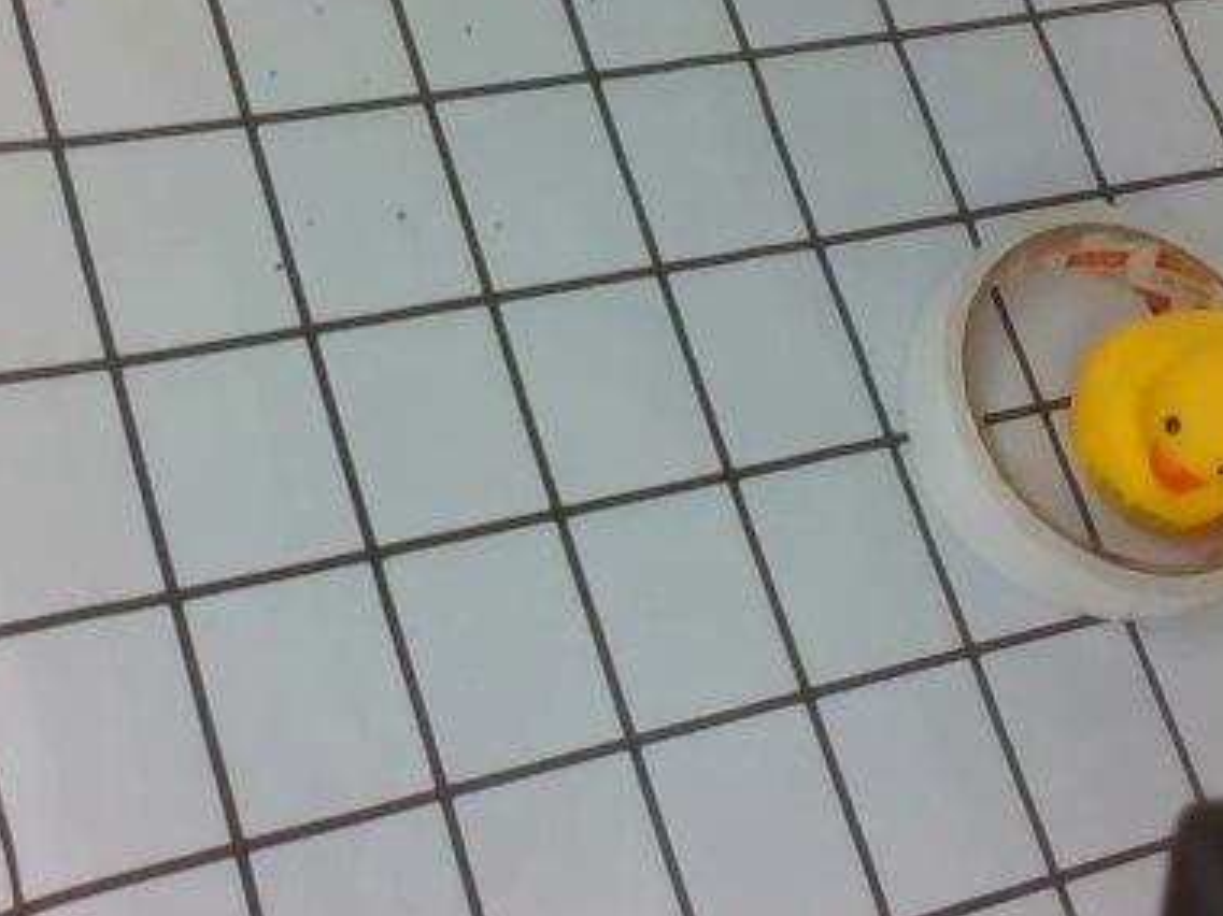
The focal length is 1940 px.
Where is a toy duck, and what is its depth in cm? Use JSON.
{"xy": [1176, 408], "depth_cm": 38.2}
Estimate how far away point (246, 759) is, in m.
0.318
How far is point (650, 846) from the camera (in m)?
0.332
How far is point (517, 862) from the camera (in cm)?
32.5
